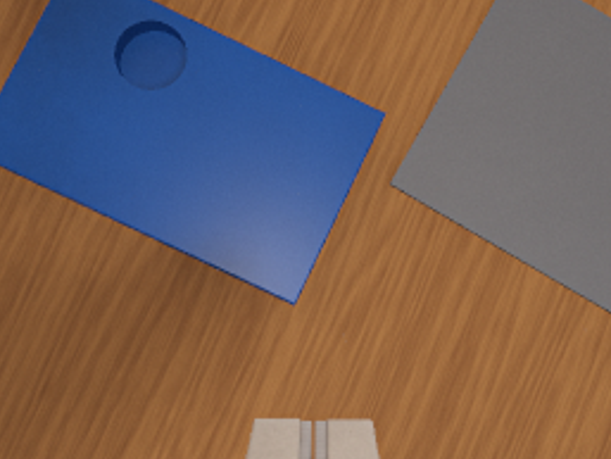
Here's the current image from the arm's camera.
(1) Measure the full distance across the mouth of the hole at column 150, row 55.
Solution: roughly 3 cm
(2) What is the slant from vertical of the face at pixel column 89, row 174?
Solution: roughly 90°
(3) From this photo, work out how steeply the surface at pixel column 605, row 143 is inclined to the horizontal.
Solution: roughly 0°
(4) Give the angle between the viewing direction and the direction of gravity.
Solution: roughly 10°
